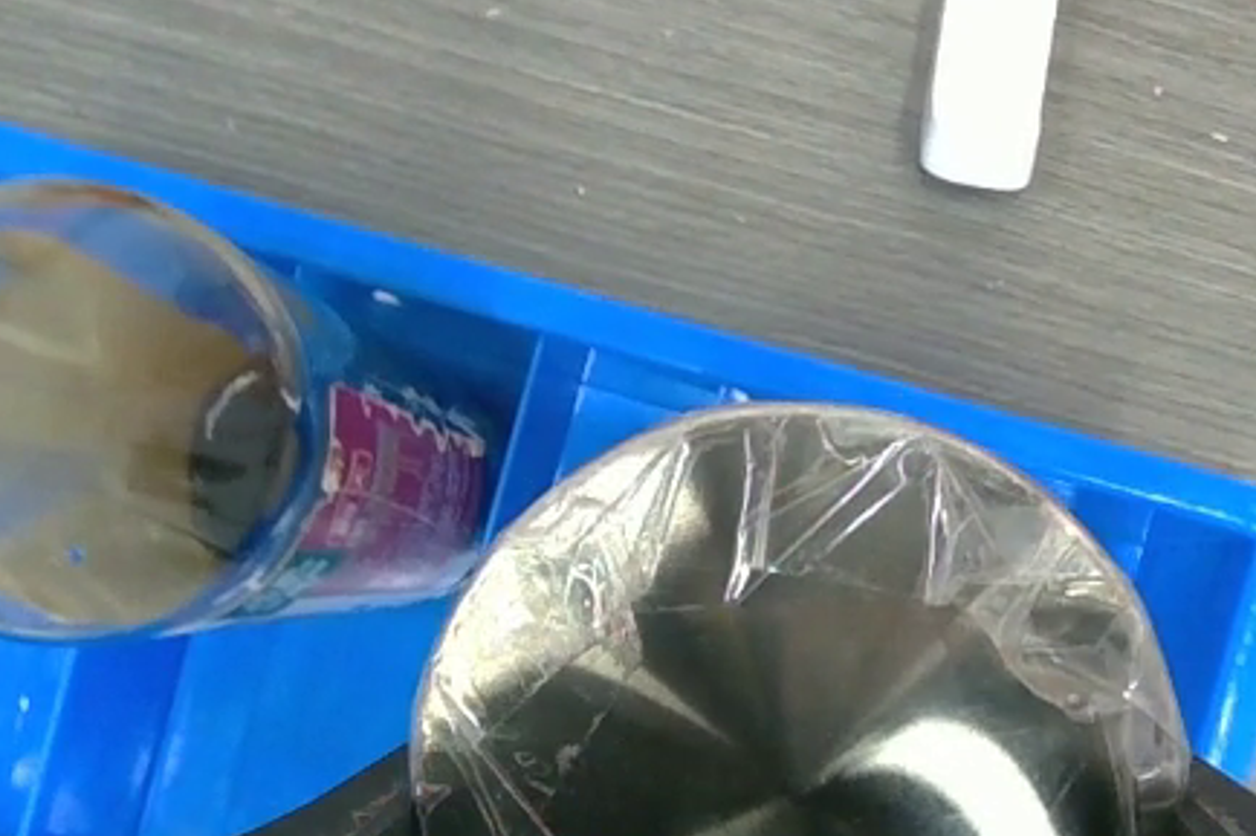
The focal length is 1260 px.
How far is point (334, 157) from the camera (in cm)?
34.0
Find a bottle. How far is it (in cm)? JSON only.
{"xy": [105, 435], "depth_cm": 16.1}
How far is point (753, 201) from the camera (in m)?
0.346
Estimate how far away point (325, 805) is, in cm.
11.2
